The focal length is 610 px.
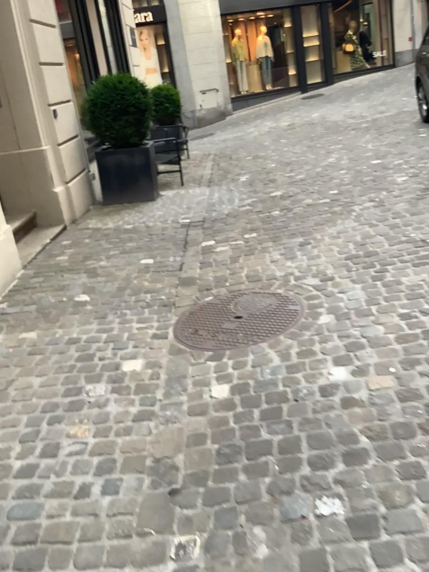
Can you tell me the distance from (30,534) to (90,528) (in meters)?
0.19

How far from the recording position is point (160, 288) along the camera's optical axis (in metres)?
3.84

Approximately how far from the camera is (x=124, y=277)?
4.12m

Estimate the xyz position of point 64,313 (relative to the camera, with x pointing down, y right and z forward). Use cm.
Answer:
(16, -89, 362)

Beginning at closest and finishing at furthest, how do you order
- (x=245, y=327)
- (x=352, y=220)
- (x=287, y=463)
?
(x=287, y=463) < (x=245, y=327) < (x=352, y=220)

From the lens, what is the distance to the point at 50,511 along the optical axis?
2049 millimetres

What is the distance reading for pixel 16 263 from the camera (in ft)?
14.0

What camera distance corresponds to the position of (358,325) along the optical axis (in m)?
2.86

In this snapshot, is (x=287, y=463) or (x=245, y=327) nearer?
(x=287, y=463)

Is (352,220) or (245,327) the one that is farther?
(352,220)

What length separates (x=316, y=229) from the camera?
4352 mm

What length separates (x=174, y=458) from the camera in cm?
223

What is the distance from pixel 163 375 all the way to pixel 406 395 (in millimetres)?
1082

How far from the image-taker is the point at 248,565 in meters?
1.72

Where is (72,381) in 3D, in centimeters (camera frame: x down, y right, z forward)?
(44, -65, 282)

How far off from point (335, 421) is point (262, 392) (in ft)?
1.25

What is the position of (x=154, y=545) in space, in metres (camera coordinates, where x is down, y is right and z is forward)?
(0.77, -0.18, 1.86)

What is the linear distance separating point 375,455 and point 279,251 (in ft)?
7.28

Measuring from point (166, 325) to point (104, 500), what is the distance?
1.36 meters

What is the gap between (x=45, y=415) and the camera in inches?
101

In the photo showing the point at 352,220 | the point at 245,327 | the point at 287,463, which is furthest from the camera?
the point at 352,220

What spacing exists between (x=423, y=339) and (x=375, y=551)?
1.15 m
